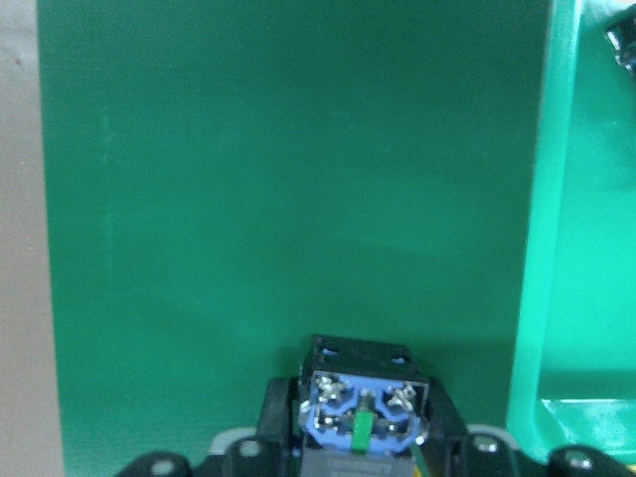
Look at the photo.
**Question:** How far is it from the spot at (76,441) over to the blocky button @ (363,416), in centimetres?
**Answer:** 9.4 cm

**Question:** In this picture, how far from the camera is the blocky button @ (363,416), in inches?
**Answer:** 4.8 in

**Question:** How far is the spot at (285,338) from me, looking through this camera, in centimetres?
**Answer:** 14.4 cm

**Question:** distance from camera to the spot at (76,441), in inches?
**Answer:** 5.7 in

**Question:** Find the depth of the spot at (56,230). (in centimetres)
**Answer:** 13.5 cm

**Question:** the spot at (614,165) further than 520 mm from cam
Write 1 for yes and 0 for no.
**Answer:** 0

